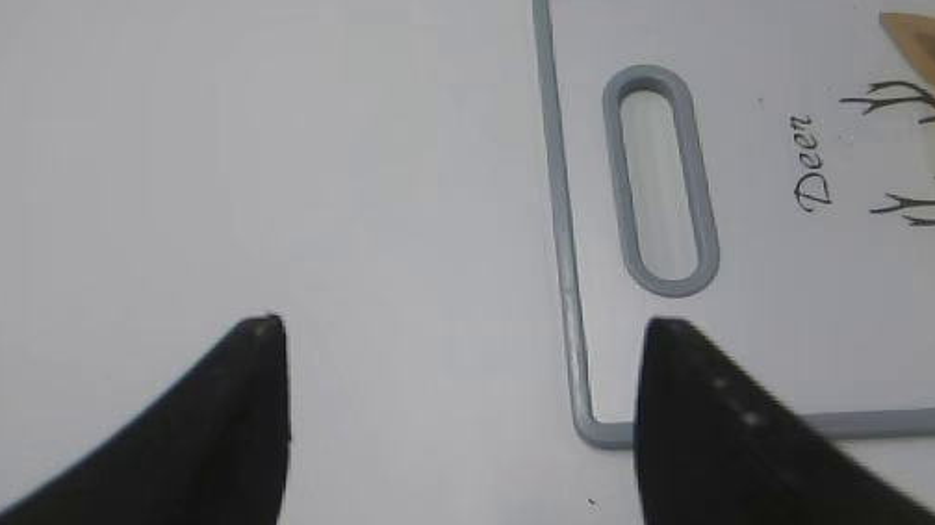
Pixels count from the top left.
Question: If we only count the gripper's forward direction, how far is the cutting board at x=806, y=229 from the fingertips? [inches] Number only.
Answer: 9.9

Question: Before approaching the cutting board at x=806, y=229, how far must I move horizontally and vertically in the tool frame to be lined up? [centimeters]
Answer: 15.1 to the right and 9.8 down

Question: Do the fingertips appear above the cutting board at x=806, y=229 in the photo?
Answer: no

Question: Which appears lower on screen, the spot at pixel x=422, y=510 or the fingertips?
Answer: the spot at pixel x=422, y=510

